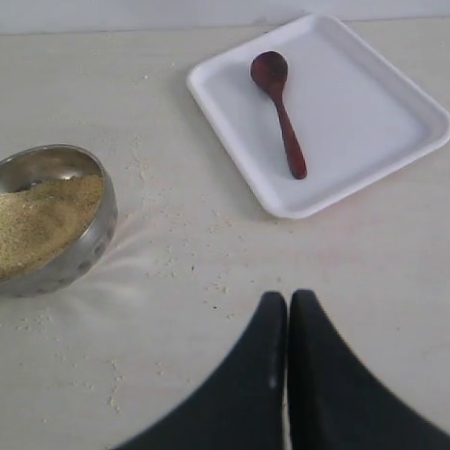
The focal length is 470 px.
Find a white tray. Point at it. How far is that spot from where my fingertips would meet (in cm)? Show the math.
Where the fingertips would meet: at (288, 324), depth ≈ 12.0 cm
White tray: at (364, 121), depth ≈ 47.0 cm
Ahead = object depth − fingertip depth = 47.0 − 12.0 = 35.0 cm
Right of the fingertips ≈ 7.3 cm
Down from the fingertips ≈ -10.8 cm
Total distance = √(ahead² + right² + down²) = √(35.0² + 7.3² + (-10.8)²) = 37.3 cm
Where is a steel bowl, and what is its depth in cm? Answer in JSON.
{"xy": [23, 170], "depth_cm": 43.3}
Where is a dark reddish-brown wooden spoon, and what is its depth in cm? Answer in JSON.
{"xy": [269, 68], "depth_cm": 52.3}
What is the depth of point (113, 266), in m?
0.41
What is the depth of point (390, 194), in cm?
41.3
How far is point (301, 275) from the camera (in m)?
0.38
